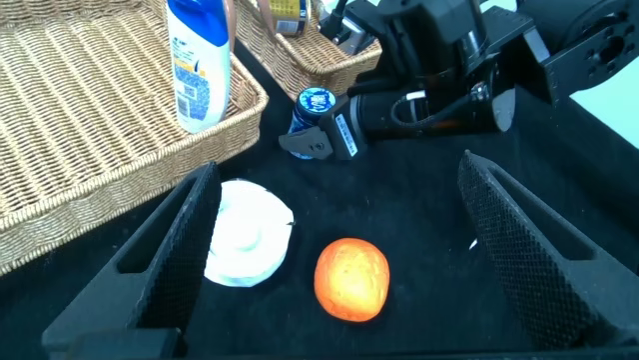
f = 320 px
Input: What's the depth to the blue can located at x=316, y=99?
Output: Close to 14.2 in.
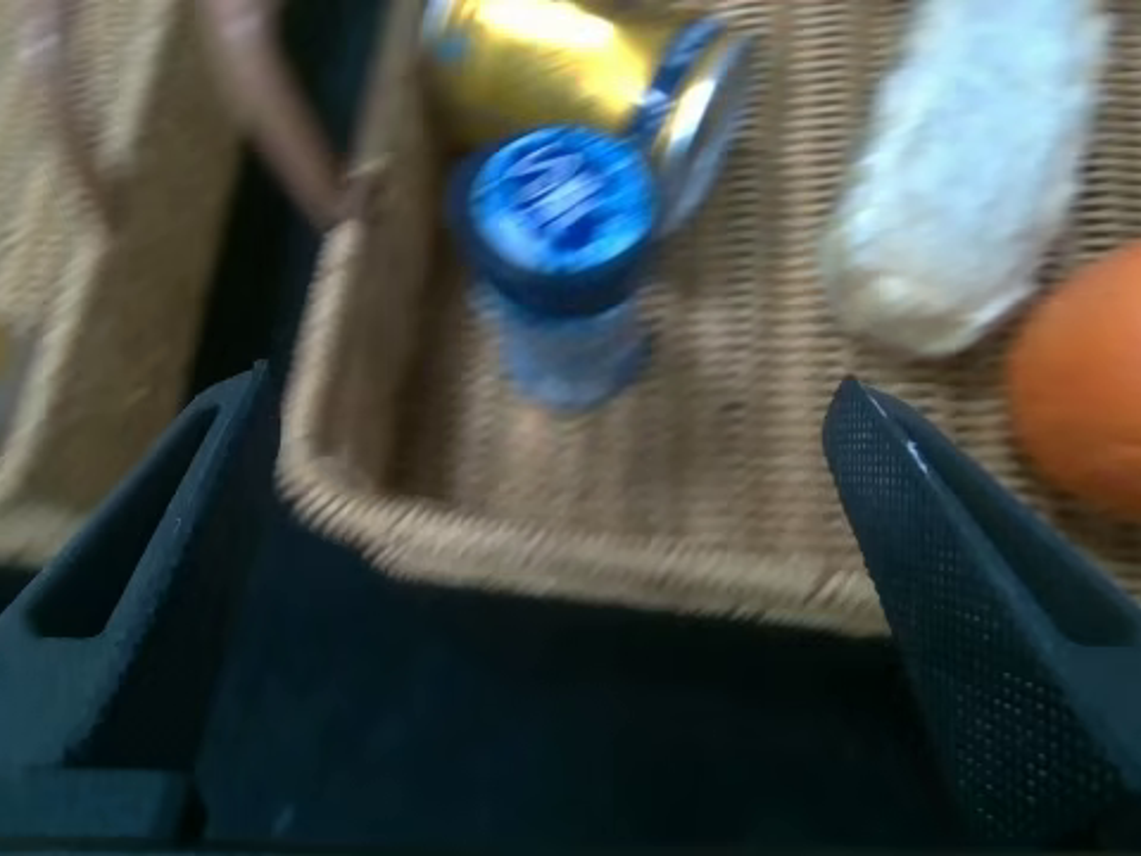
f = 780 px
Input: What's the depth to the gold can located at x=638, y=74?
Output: Close to 8.6 in.
